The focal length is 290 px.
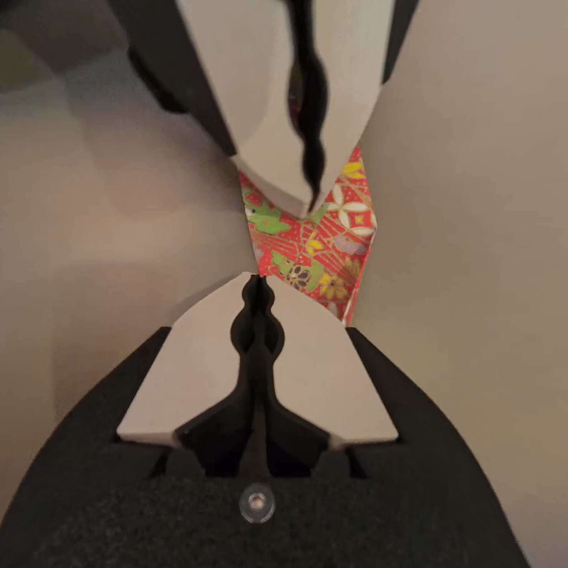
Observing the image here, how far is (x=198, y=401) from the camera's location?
6.7 centimetres

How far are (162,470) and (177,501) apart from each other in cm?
1.1

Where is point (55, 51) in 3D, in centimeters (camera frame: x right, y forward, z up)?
(-12.5, 15.5, 12.4)

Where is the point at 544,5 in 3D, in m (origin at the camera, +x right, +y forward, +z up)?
(0.148, 0.193, 0.159)

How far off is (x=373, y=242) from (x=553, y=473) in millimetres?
141

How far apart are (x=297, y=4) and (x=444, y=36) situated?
0.141 m

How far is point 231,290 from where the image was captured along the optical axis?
111 mm

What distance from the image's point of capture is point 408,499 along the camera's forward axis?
0.174 feet

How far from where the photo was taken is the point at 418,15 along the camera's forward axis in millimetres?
184

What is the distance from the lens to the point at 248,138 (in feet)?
0.329

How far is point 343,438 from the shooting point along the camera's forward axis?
0.203 ft

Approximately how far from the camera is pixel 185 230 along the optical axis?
0.480ft

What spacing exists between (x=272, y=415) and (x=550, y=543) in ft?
0.561

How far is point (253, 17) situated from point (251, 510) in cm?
11.4

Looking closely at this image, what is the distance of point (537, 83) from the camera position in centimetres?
18.4

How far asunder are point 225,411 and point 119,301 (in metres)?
0.100

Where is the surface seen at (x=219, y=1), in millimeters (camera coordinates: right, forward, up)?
(-17, 75, 68)

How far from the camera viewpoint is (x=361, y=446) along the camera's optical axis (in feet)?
0.203
